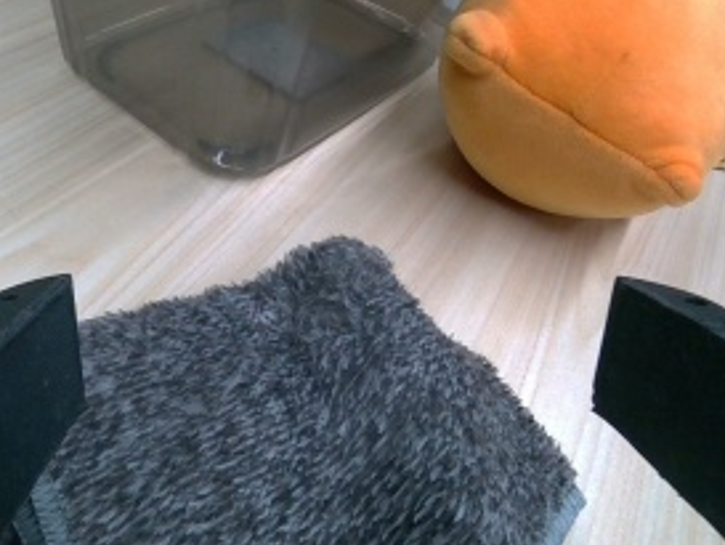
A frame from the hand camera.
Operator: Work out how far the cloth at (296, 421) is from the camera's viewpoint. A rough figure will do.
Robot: 15 cm
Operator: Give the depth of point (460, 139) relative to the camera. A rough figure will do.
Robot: 26 cm
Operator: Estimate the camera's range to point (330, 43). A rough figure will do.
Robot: 22 cm
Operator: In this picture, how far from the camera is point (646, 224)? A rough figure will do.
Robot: 30 cm
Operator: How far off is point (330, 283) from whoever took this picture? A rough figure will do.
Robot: 18 cm
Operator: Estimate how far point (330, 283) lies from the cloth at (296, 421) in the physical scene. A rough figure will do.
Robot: 5 cm
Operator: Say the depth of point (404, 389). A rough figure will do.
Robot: 15 cm
